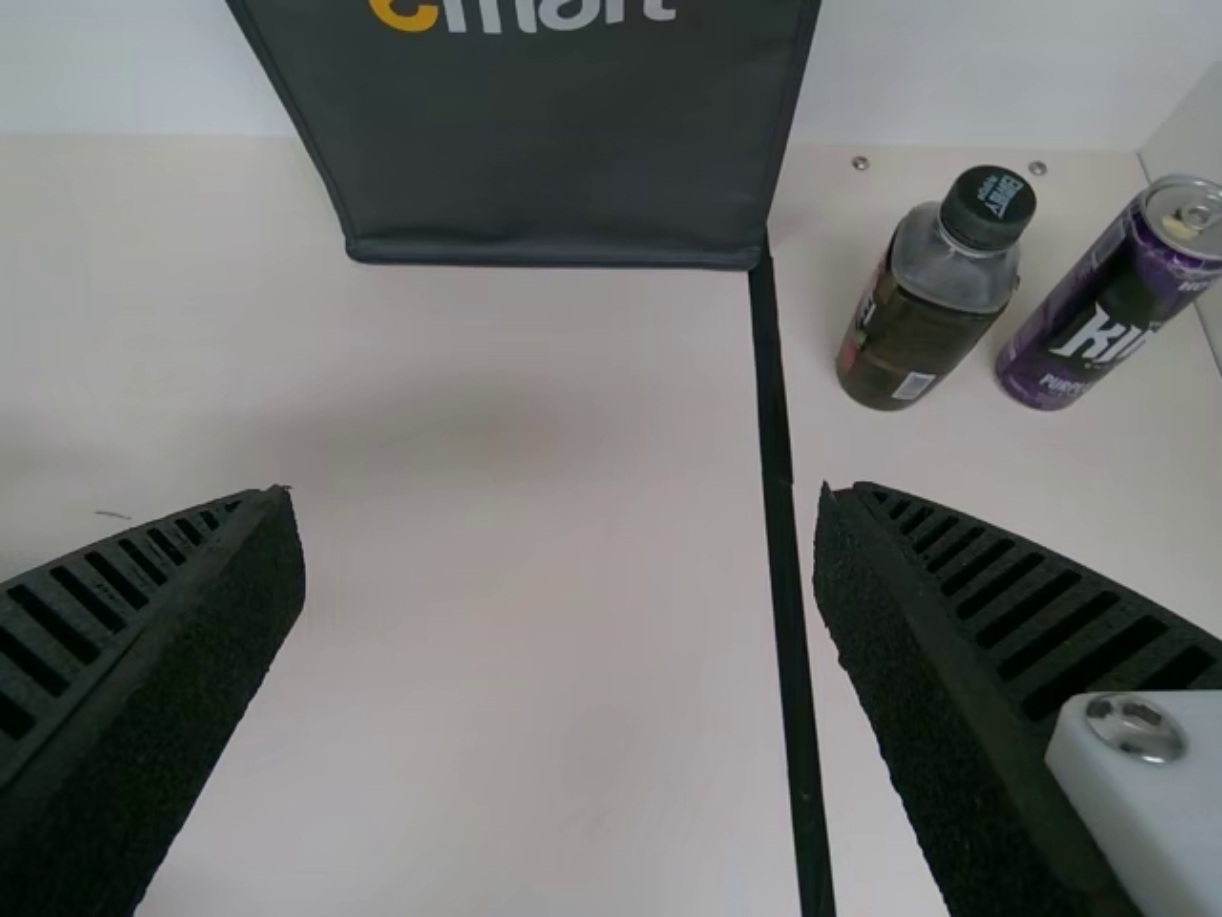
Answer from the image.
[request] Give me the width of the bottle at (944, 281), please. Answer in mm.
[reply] Around 65 mm.
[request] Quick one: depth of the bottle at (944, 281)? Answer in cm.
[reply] Around 38.2 cm.
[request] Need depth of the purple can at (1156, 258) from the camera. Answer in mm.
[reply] Around 368 mm.
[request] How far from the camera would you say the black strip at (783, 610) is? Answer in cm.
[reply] Around 43.8 cm.
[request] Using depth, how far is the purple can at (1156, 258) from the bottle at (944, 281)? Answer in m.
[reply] Around 0.101 m.
